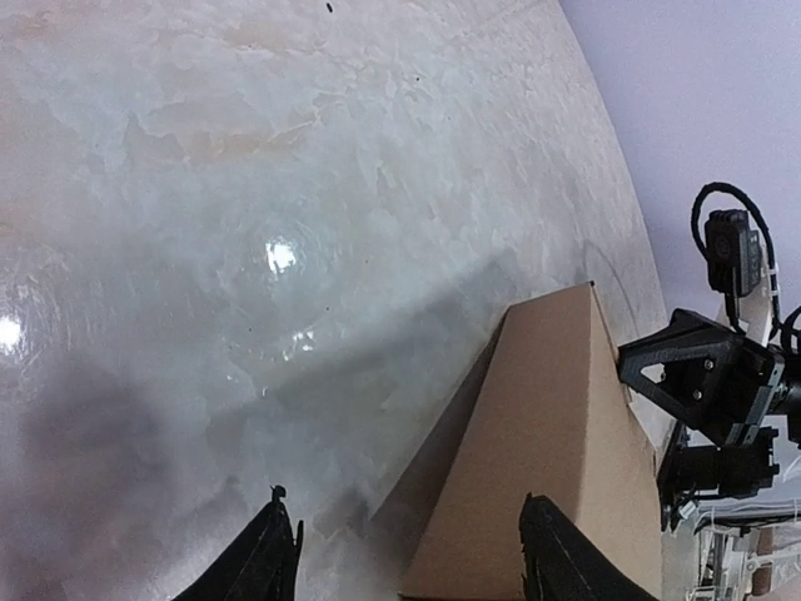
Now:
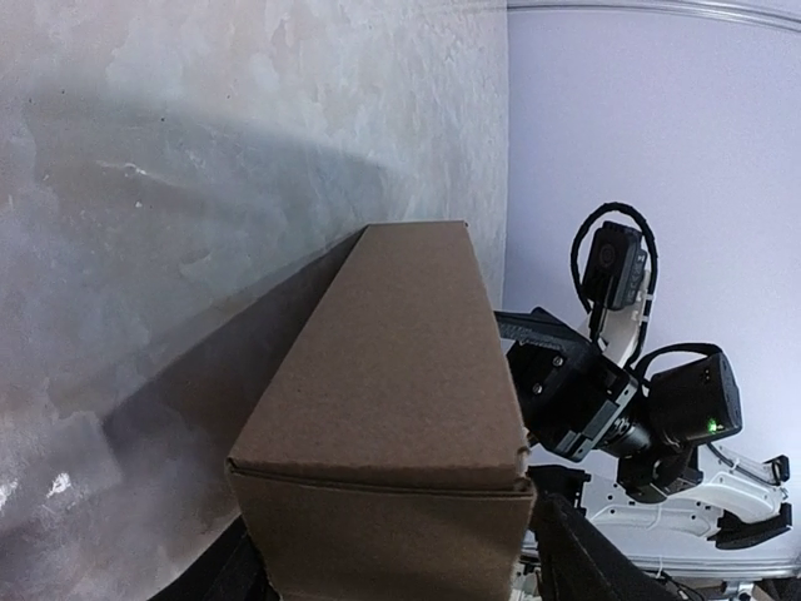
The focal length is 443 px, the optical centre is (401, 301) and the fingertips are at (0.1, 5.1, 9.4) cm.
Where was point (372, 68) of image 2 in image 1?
[466, 154]
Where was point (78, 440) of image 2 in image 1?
[341, 546]
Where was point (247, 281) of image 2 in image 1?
[431, 390]
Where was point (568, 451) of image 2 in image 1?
[736, 442]
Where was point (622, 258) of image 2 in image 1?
[737, 247]
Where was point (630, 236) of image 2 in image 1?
[736, 222]
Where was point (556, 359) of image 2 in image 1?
[706, 364]
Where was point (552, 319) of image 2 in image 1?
[691, 322]
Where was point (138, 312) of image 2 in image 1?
[360, 449]
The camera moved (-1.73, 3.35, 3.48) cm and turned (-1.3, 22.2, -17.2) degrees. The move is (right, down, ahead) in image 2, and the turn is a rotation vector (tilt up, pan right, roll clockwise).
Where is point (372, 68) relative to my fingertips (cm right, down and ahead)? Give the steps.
Same point in image 1: (466, 154)
Lens distortion: too large to triangulate
Depth by eye ≈ 21.6 cm
Right of the camera ≈ -1.6 cm
Down from the camera ≈ -12.6 cm
From the fingertips = (right, down, depth) - fingertips = (-1.6, -12.6, 21.6) - (0.1, 5.1, 9.4) = (-1.7, -17.7, 12.2) cm
Would closing now pinch that exact spot? no
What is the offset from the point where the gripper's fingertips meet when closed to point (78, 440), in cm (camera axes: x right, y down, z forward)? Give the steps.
Same point in image 1: (341, 546)
Lens distortion: too large to triangulate
Depth by eye ≈ 8.8 cm
Right of the camera ≈ -8.3 cm
Down from the camera ≈ 3.5 cm
From the fingertips = (right, down, depth) - fingertips = (-8.3, 3.5, 8.8) - (0.1, 5.1, 9.4) = (-8.4, -1.6, -0.6) cm
Would closing now pinch that exact spot? no
